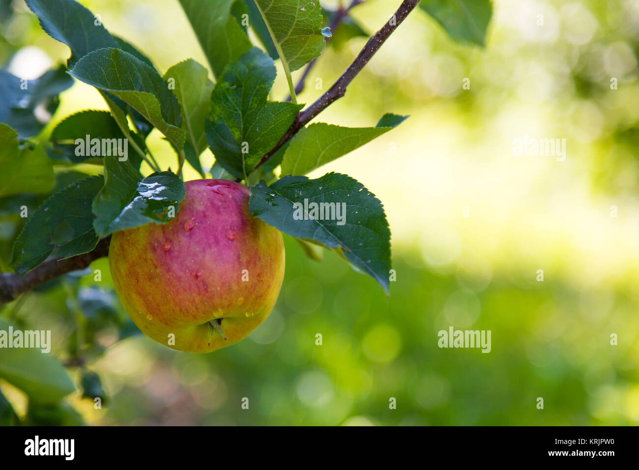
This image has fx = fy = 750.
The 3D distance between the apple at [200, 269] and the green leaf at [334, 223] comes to 6 cm.
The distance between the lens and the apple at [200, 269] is 31 cm.
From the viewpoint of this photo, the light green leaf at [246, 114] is 34 cm away.
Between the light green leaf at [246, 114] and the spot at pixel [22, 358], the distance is 20 cm.
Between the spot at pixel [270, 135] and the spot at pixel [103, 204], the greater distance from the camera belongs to the spot at pixel [270, 135].
